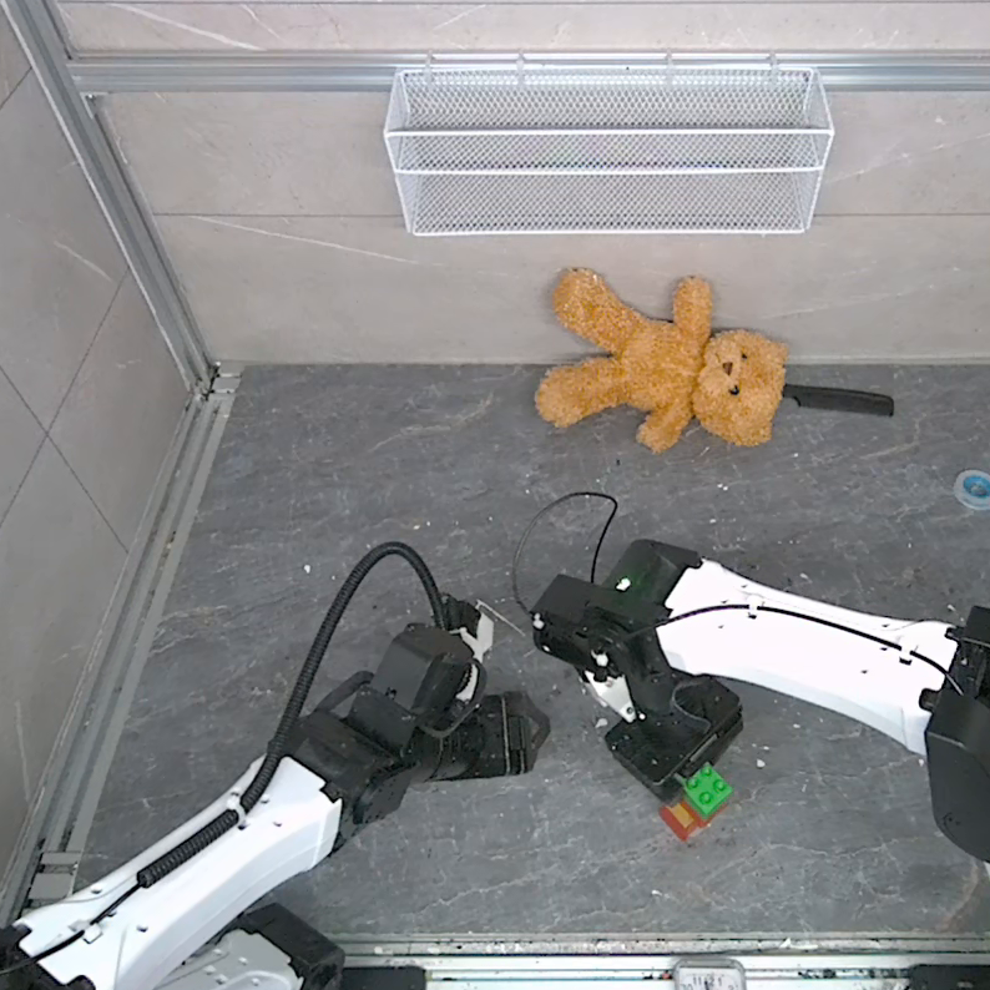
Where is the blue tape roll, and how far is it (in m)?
(975, 489), 1.101 m
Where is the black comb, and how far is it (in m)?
(877, 403), 1.199 m
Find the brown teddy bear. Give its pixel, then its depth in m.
(682, 377), 1.136 m
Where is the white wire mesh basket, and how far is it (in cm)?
(767, 155), 90.7 cm
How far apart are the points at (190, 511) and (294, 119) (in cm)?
48.1
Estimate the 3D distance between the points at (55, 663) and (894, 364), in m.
1.08
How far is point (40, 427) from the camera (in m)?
0.93
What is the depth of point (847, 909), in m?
0.81
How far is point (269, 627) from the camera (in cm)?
98.6
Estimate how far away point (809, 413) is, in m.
1.19
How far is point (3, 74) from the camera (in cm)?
86.8
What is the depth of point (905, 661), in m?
0.52
